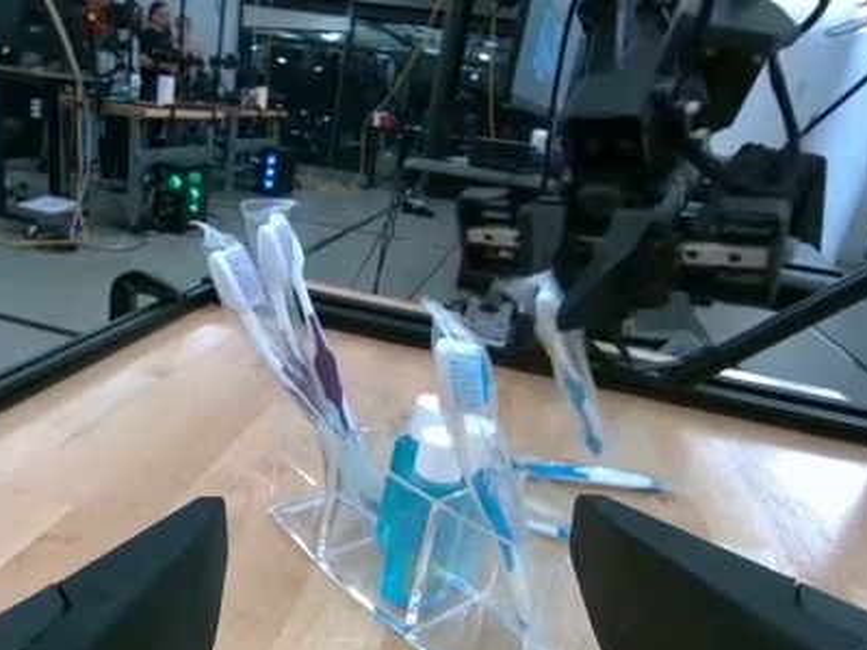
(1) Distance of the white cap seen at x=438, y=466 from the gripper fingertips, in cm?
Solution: 23.3
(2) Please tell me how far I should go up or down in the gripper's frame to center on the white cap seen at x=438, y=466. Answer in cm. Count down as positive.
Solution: 9.2
